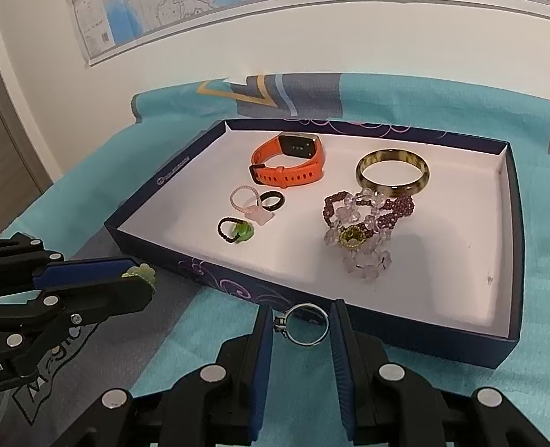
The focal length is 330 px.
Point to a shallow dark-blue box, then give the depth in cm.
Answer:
(512, 248), 15.7 cm

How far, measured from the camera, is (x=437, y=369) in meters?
0.14

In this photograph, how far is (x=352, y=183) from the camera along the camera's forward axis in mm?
262

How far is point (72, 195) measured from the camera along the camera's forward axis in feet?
1.29

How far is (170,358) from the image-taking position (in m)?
0.18

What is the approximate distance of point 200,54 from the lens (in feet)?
1.50

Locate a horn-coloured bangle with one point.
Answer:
(393,175)

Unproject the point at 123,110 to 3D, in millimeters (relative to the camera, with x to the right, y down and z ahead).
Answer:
(-358, -265, 667)

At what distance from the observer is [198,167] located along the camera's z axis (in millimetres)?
324

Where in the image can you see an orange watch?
[290, 164]

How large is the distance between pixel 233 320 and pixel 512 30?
1.219 ft

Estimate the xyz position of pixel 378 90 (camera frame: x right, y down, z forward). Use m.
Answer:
(0.116, -0.154, 0.338)

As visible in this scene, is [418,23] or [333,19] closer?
[418,23]

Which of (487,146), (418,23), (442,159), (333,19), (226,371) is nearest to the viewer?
(226,371)

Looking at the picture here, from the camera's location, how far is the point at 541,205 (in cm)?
19.2

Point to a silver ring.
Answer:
(304, 326)

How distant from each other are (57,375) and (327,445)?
19.3 centimetres

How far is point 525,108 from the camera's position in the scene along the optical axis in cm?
24.9

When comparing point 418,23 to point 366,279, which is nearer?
point 366,279

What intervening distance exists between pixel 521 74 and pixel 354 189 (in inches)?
9.32

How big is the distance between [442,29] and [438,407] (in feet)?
1.16
